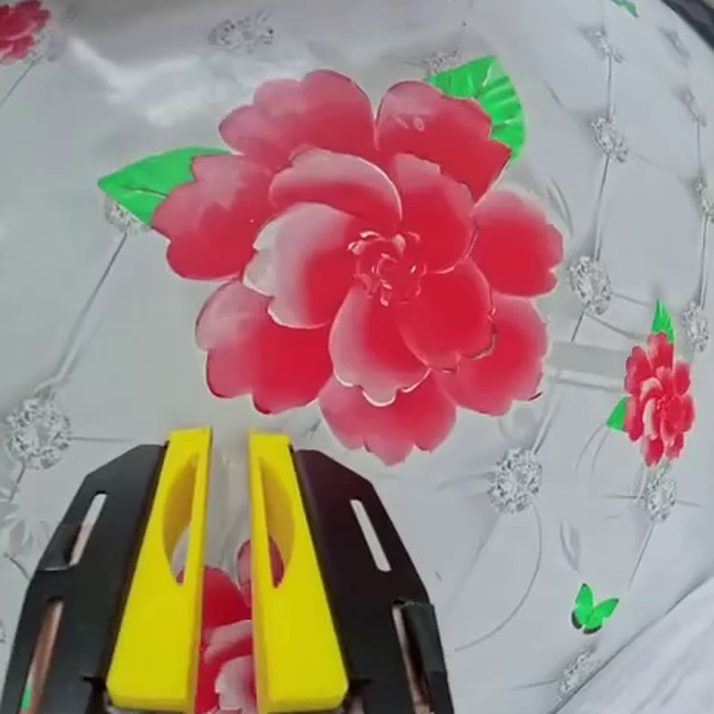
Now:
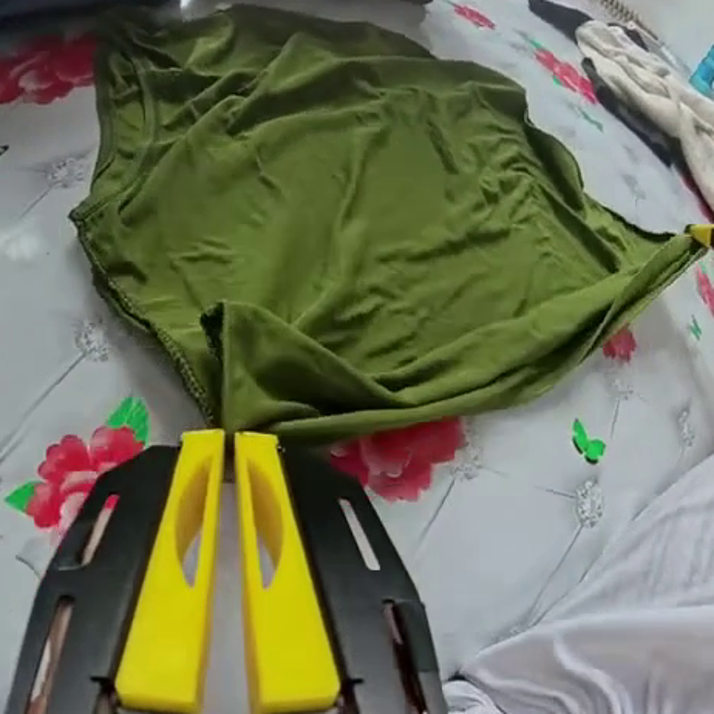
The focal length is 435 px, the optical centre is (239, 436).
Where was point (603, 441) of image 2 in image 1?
[616, 593]
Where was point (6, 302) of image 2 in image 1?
out of view
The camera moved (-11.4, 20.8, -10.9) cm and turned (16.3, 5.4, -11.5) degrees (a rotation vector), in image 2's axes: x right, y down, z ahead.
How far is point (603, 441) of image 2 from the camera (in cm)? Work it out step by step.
In image 1: (616, 593)
Lens distortion: too large to triangulate
Depth ~ 30.2 cm
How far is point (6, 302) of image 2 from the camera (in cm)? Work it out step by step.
In image 1: out of view, so can't triangulate
Depth ~ 27.9 cm
